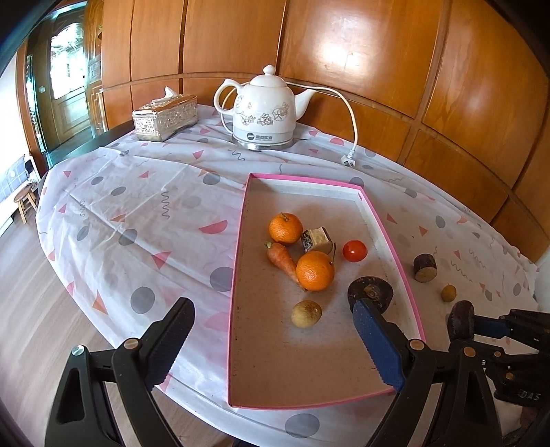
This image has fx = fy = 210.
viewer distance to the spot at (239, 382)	14.8 centimeters
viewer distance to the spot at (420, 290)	23.9 centimeters
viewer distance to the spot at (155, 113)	39.8 centimeters
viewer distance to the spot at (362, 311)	10.0 centimeters
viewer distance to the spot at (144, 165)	37.0 centimeters
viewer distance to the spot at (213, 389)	14.8 centimeters
